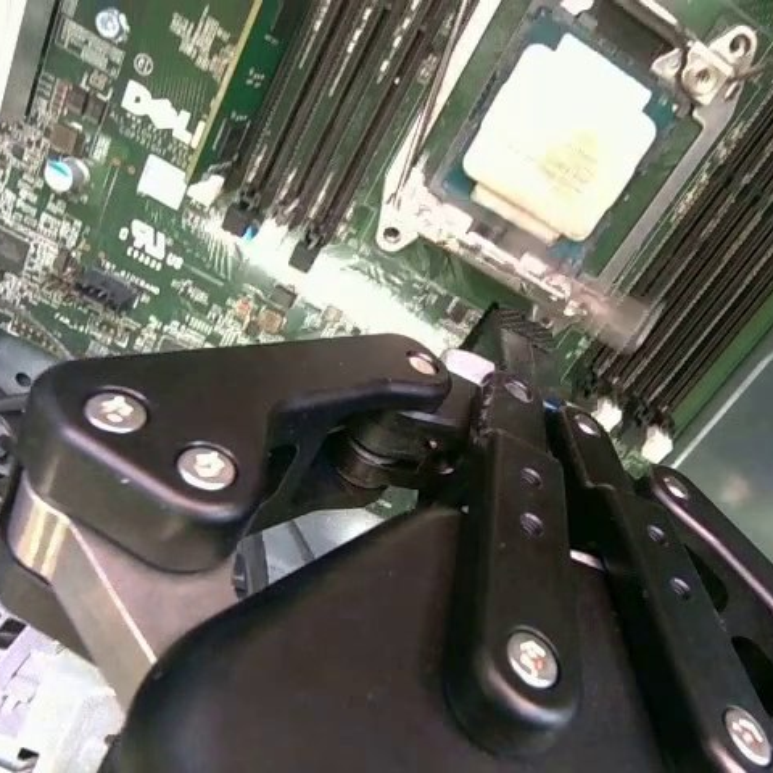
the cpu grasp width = 1.8 in
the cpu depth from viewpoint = 7.0 in
